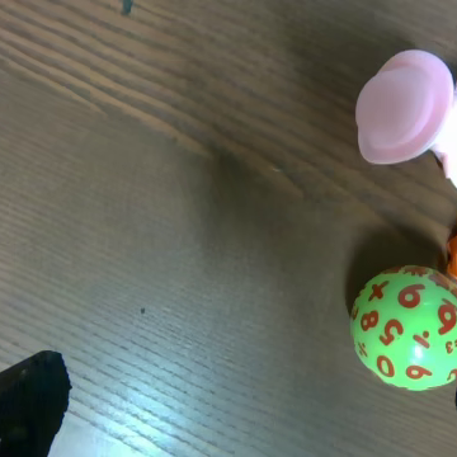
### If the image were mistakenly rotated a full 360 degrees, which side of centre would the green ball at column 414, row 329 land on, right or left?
right

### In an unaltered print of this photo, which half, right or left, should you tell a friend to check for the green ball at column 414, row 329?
right

